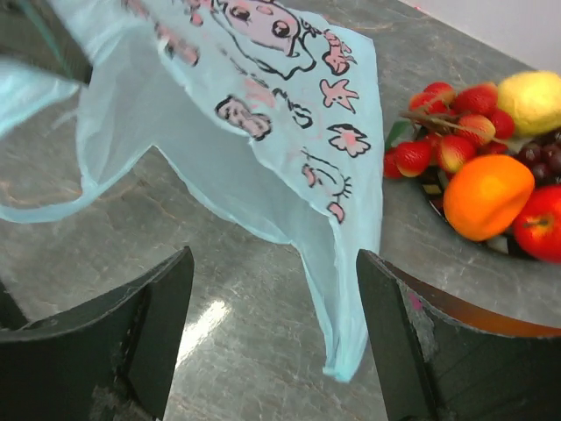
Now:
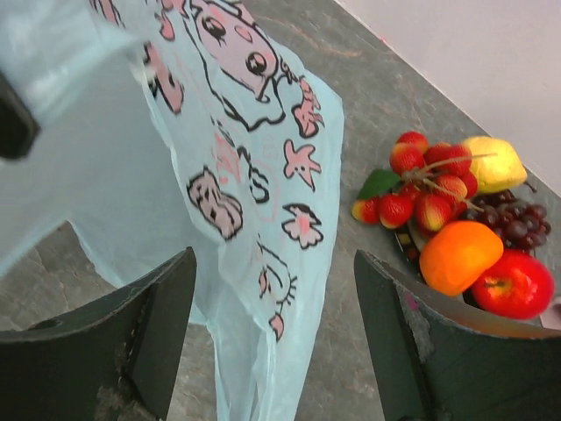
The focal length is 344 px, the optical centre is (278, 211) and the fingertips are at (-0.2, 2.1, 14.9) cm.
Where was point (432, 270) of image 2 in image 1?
[452, 211]
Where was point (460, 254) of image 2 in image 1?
[476, 188]
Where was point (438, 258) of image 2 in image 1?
[456, 196]
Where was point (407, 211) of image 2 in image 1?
[425, 156]
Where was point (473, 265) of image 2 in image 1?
[493, 198]
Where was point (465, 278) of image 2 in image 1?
[487, 213]
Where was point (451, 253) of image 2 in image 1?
[467, 189]
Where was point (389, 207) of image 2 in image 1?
[404, 155]
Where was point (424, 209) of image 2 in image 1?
[440, 150]
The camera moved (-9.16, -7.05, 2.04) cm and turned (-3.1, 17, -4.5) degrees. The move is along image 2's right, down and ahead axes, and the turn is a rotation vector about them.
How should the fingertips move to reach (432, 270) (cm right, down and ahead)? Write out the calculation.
Same point in image 1: (452, 211)
Lens distortion: small
Without the rotation = (452, 211) rotated by (3.1, -17, 4.5) degrees = (338, 202)
Disparity in x = 338 − 432 = -94 px
Pixels from centre = 338 − 278 = 60 px
Depth = (focal length × move right − pixels from centre × move ahead) ÷ disparity = (344 × (-9.16) − 60 × 2.04) ÷ (-94) = (-3151.04 − 122.4) ÷ (-94) = -3273.44 ÷ (-94) = 34.8 cm
Right of the camera = (x − centre x) × depth ÷ focal length = (432 − 278) × 34.8 ÷ 344 = 15.6 cm
Down from the camera = (y − centre y) × depth ÷ focal length = (270 − 211) × 34.8 ÷ 344 = 6.0 cm
Offset = (right, down, depth) − fingertips = (15.6, 6.0, 34.8) − (-0.2, 2.1, 14.9) = (15.8, 3.9, 19.9) cm
Would closing now pinch that exact spot? no
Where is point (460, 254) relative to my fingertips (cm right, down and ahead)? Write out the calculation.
Same point in image 1: (476, 188)
Lens distortion: small
Without the rotation = (476, 188) rotated by (3.1, -17, 4.5) degrees = (359, 183)
Disparity in x = 359 − 460 = -101 px
Pixels from centre = 359 − 278 = 81 px
Depth = (focal length × move right − pixels from centre × move ahead) ÷ disparity = (344 × (-9.16) − 81 × 2.04) ÷ (-101) = (-3151.04 − 165.24) ÷ (-101) = -3316.28 ÷ (-101) = 32.8 cm
Right of the camera ≈ 17.5 cm
Down from the camera ≈ 4.2 cm
Offset = (right, down, depth) − fingertips = (17.5, 4.2, 32.8) − (-0.2, 2.1, 14.9) = (17.7, 2.1, 17.9) cm
Would closing now pinch that exact spot? no
